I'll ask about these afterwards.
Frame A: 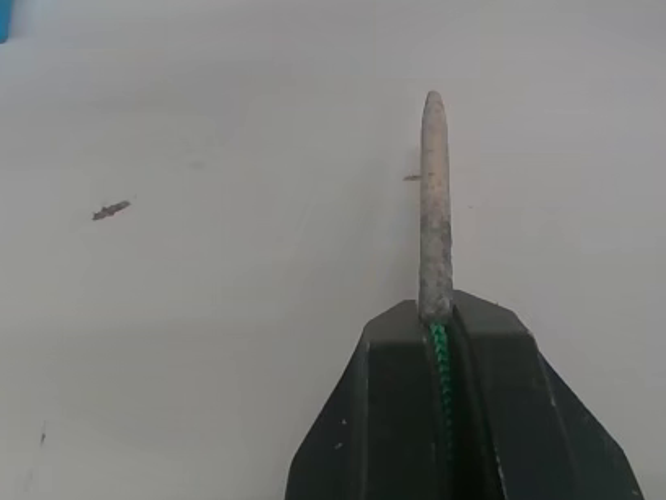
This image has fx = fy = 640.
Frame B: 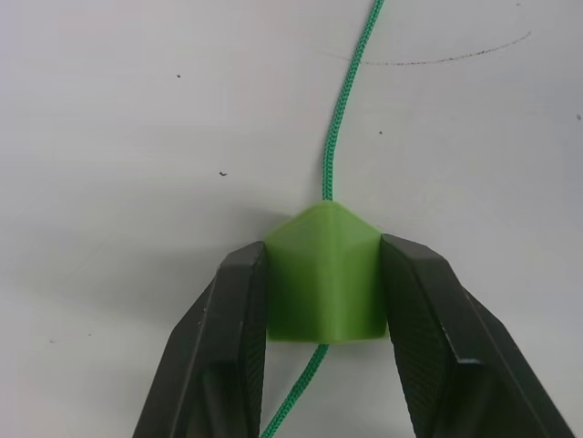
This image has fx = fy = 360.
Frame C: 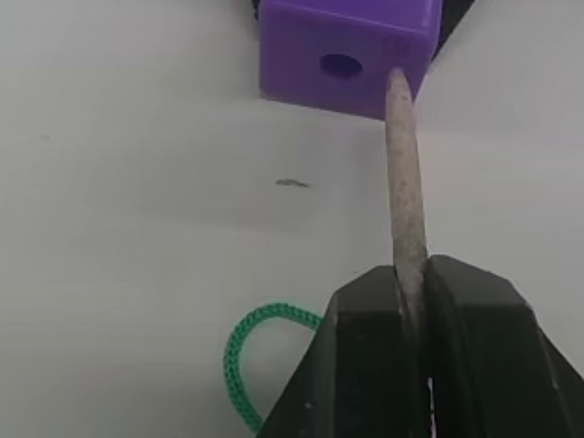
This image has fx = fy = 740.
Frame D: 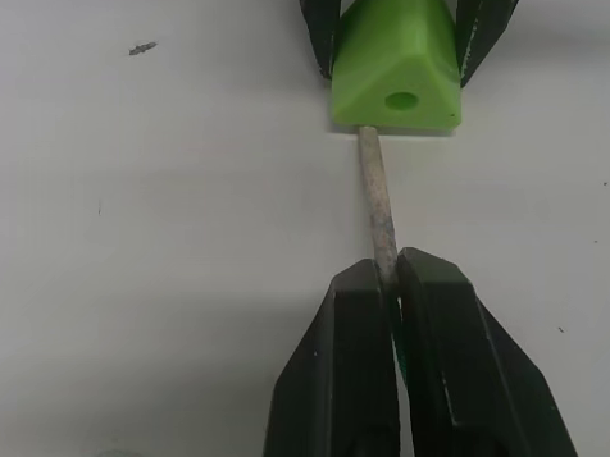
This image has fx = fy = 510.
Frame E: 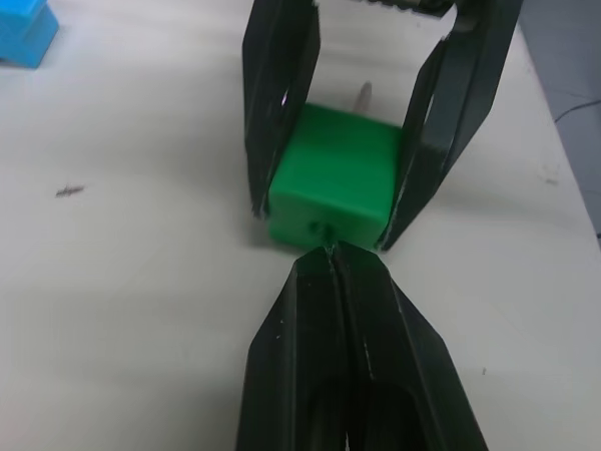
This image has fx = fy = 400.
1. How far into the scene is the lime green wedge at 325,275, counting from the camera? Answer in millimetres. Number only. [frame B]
80
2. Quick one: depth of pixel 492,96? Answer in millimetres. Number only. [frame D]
126
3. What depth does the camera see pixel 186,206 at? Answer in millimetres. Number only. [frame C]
134
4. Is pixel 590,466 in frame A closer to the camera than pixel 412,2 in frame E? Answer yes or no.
Yes.
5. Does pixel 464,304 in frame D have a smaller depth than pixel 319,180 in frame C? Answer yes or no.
Yes.
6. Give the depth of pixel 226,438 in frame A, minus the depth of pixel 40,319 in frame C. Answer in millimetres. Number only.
-23
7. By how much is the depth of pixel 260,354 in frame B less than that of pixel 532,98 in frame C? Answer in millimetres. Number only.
65
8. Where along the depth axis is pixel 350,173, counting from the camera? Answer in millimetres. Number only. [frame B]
110
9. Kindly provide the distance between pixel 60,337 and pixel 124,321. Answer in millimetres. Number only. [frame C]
11
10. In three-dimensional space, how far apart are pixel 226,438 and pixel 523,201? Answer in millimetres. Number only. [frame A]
70
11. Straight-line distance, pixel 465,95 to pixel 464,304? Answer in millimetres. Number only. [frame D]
72
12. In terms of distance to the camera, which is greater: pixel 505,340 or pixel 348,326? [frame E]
pixel 505,340
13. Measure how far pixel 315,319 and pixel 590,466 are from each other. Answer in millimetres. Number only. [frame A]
60
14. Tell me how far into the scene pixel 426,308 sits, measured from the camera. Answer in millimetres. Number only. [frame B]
65
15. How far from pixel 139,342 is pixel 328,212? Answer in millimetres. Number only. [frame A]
42
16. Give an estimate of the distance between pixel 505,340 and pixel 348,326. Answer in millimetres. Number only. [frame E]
61
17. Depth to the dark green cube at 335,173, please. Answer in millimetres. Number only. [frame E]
93
